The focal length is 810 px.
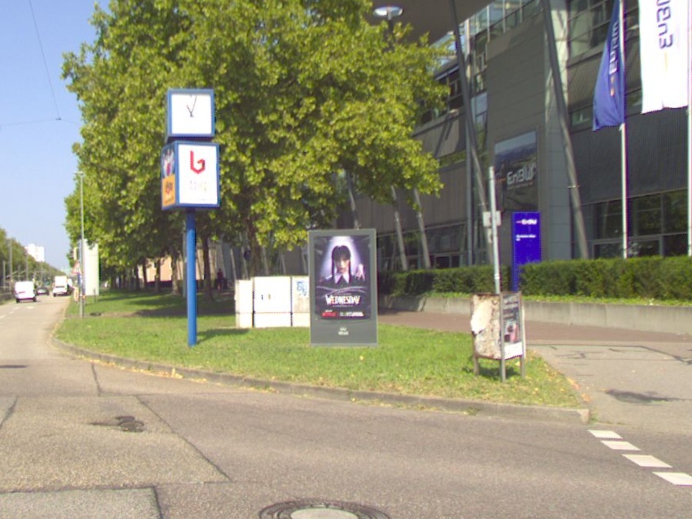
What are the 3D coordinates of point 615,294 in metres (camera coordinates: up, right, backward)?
(-0.96, 7.38, -24.47)

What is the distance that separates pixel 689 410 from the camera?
1043 cm

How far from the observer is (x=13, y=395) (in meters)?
10.3

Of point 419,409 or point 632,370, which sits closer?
point 419,409

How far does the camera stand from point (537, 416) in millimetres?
9920

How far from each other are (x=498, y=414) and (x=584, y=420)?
0.94 metres

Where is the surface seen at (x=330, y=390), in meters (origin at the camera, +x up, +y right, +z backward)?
(-1.77, -0.24, -11.38)

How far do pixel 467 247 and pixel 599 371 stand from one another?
4576cm

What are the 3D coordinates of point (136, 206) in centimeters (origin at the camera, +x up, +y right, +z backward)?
(185, -743, -2800)

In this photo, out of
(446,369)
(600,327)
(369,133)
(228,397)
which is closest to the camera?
(228,397)

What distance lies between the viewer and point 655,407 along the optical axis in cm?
1055

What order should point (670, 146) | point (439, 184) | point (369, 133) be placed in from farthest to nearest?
point (670, 146) → point (439, 184) → point (369, 133)

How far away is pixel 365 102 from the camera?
90.6 feet

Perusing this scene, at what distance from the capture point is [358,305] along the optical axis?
17143 mm

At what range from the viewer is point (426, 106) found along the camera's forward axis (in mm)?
34637

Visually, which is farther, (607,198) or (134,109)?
(607,198)

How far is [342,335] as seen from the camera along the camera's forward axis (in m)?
17.1

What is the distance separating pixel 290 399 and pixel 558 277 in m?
17.2

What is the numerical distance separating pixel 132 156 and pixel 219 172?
994cm

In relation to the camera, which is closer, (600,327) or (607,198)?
(600,327)

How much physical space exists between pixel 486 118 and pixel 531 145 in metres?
5.60

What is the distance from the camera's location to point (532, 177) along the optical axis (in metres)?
48.3

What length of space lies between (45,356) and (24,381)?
533 cm
